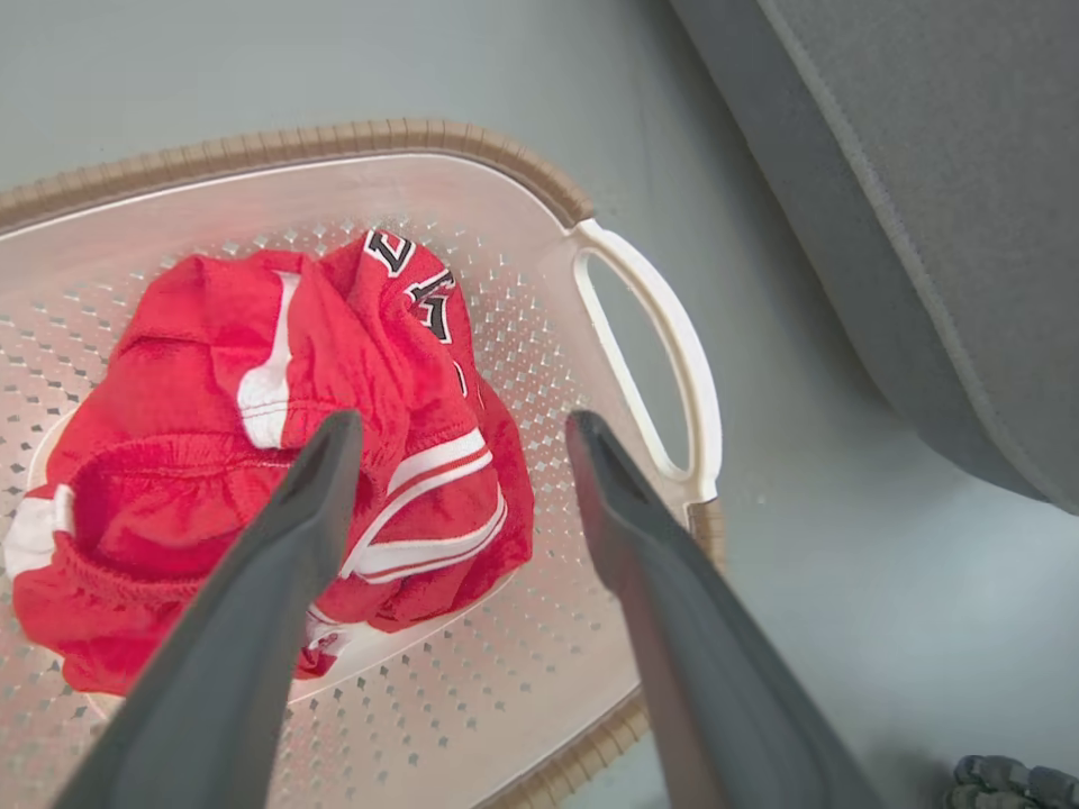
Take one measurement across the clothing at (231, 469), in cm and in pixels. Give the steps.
True size ≈ 23.2 cm
Edge pixels: (23, 499), (518, 430)
Size in the image = √((518 − 23)² + (499 − 430)²) = 500 px
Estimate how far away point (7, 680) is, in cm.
21.9
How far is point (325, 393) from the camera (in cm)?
19.4
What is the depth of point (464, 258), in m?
0.26
